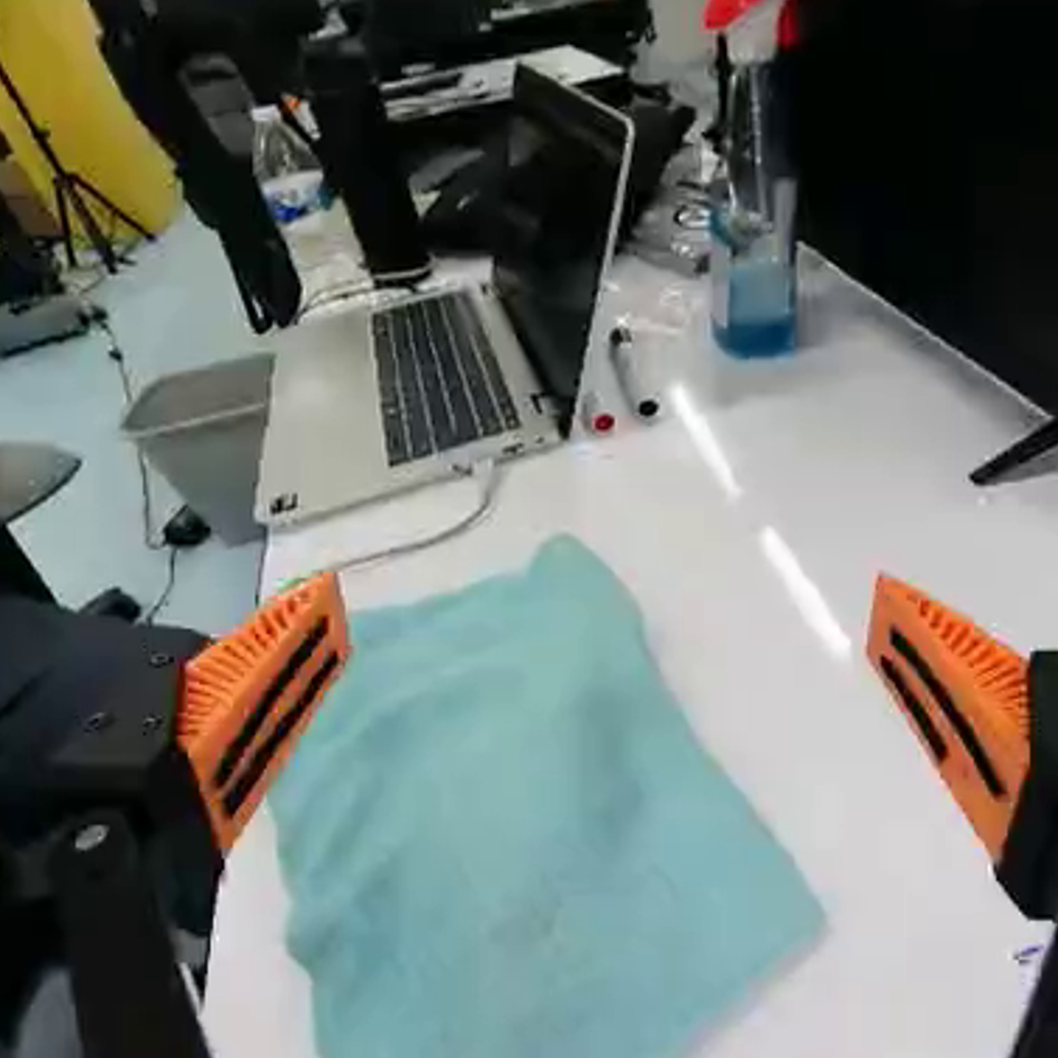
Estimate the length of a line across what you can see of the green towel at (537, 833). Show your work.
Real size ≈ 17.3 cm
Edges: (310, 975), (694, 737)
Apparent size = √((694 - 310)² + (975 - 737)²) = 452 px
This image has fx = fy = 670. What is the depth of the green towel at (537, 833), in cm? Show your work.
Depth = focal length × real size / apparent size = 670 × 17.3 / 452 = 25.6 cm
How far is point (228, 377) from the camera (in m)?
1.530
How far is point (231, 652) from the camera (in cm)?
14.4
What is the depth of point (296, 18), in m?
1.472
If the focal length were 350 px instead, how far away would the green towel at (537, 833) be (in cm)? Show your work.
Depth = focal length × real size / apparent size = 350 × 17.3 / 452 = 13.4 cm
